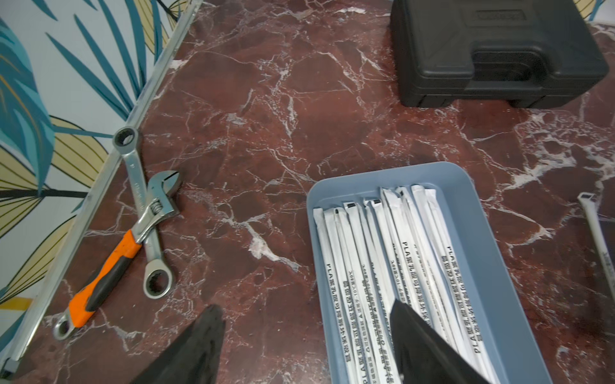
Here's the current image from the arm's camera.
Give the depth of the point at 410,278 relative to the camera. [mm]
approximately 239 millimetres
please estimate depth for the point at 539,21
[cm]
approximately 28.1 centimetres
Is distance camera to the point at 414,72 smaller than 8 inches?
no
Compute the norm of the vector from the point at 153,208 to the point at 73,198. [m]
approximately 0.173 metres
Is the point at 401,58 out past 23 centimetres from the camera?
yes
